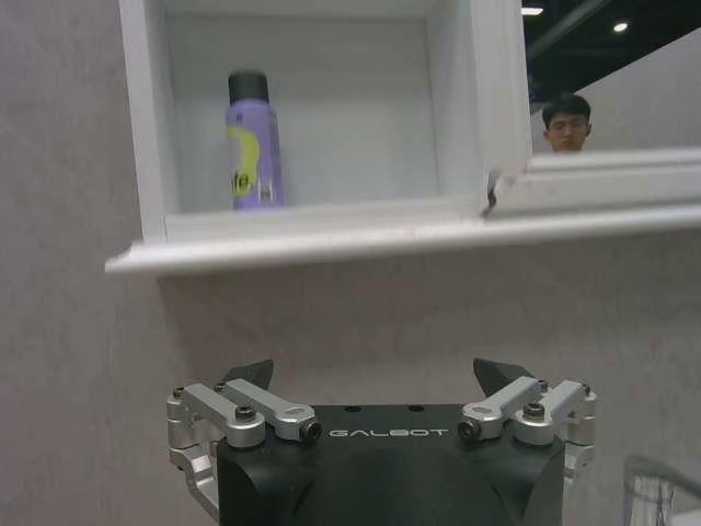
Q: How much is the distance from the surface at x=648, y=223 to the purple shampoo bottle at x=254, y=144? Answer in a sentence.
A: They're about 36.1 centimeters apart.
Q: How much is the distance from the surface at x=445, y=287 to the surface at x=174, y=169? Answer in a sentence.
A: They're about 30.0 centimeters apart.
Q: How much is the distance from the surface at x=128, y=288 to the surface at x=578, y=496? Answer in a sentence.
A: They're about 56.5 centimeters apart.
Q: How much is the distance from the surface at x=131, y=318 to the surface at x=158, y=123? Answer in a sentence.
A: They're about 19.2 centimeters apart.
